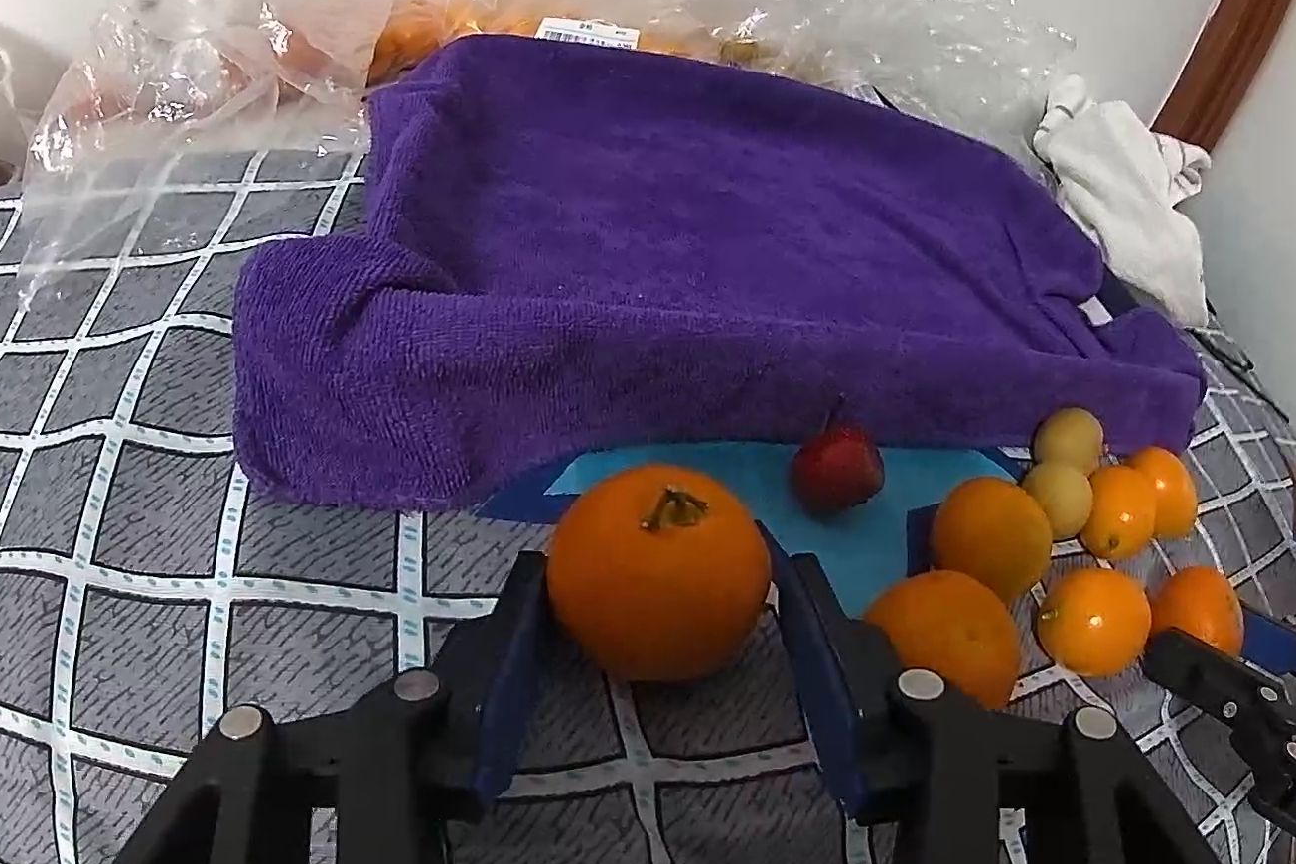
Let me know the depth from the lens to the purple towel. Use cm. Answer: ~20.2cm
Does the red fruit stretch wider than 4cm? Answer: no
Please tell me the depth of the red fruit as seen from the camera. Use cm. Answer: ~14.6cm
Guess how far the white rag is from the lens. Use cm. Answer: ~31.8cm
